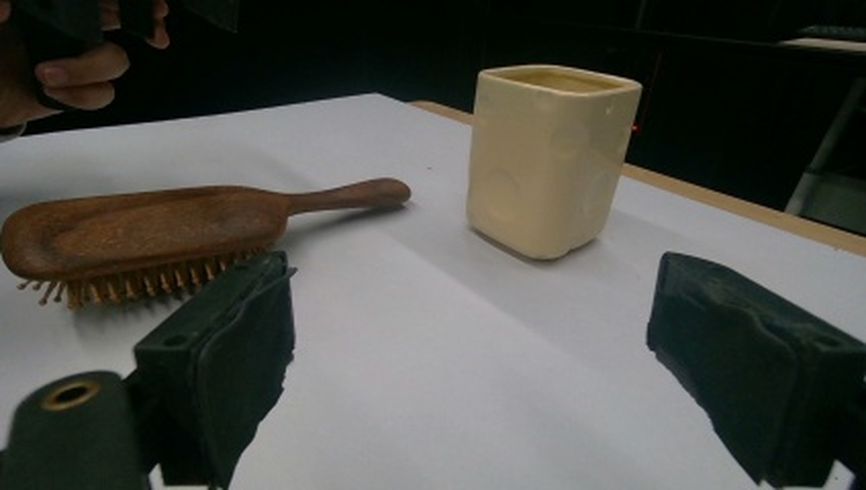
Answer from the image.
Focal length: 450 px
<question>Should I advise someone starting from the wooden hairbrush to search to the left in the image for the cup?</question>
<answer>No.</answer>
<question>Pulled directly away from the camera, would the wooden hairbrush lead the way ahead of the handle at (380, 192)?</question>
<answer>No.</answer>
<question>After mirroring the image left-to-right, would the cup sit to the right or left of the handle?</question>
<answer>Left.</answer>
<question>If this image were a map with north pointing down, which of the cup or the wooden hairbrush would lie further north?</question>
<answer>The wooden hairbrush.</answer>
<question>If the photo were rotated 90 degrees clockwise, would the wooden hairbrush appear above or below the handle?</question>
<answer>Above.</answer>
<question>To bring the camera into contact with one of the handle or the wooden hairbrush, which needs more travel?</question>
<answer>The handle.</answer>
